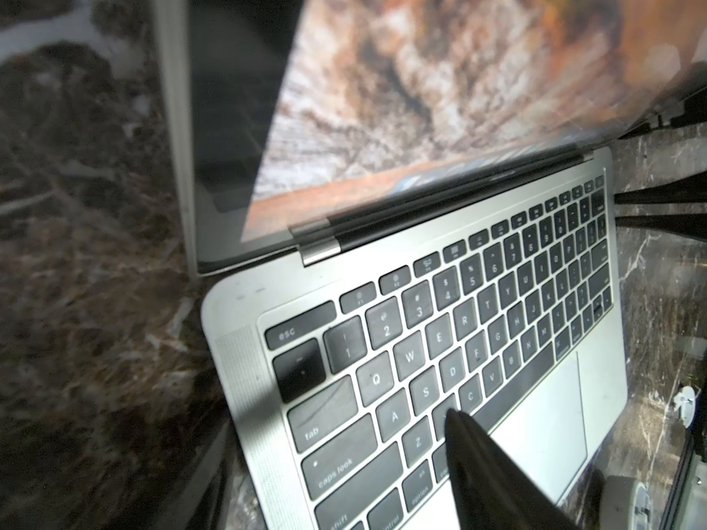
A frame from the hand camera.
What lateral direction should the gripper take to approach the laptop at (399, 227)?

right

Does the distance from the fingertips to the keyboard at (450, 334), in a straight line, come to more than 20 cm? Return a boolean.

False

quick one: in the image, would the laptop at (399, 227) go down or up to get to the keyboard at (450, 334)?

down

